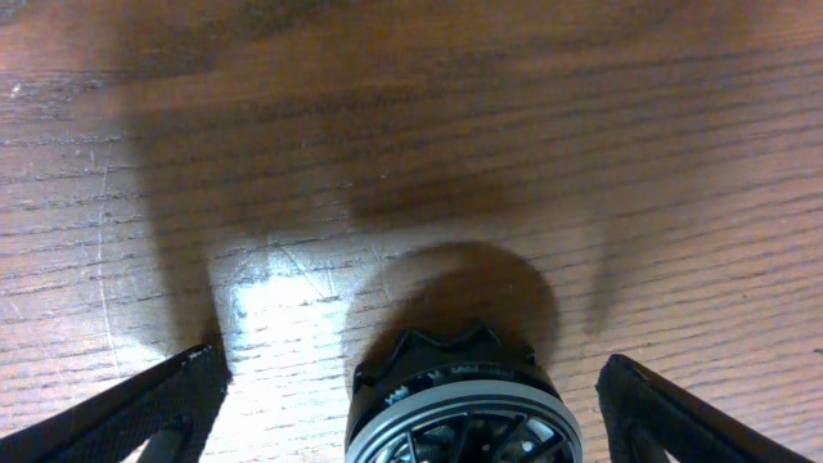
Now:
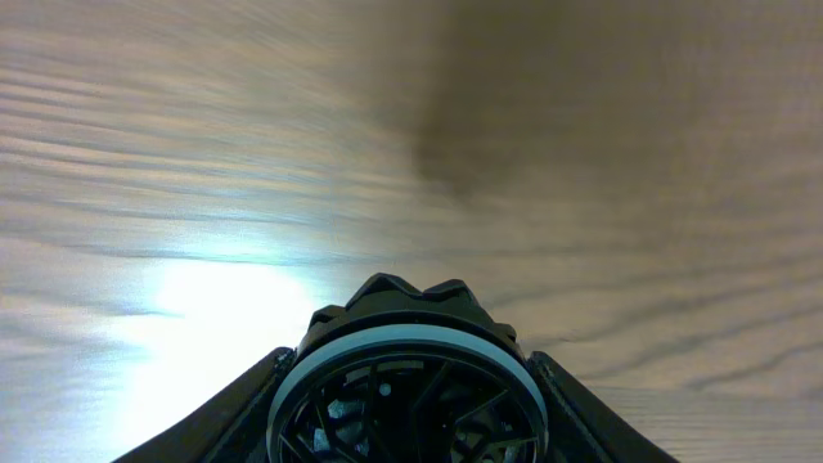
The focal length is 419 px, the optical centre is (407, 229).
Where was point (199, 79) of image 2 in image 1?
out of view
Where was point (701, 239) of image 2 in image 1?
out of view
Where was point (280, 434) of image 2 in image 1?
on the gripper
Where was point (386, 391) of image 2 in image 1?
moved
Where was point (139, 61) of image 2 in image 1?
out of view
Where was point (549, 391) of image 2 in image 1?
on the gripper
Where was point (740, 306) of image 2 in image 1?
out of view
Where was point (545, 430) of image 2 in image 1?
on the gripper
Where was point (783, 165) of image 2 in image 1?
out of view
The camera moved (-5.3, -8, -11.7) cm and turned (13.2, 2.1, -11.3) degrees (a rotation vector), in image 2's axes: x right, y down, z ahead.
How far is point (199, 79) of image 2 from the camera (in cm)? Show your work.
Same point in image 1: out of view, so can't triangulate
Estimated depth ≈ 16.1 cm
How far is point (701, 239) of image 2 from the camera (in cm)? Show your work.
Same point in image 1: out of view, so can't triangulate
Estimated depth ≈ 19.0 cm
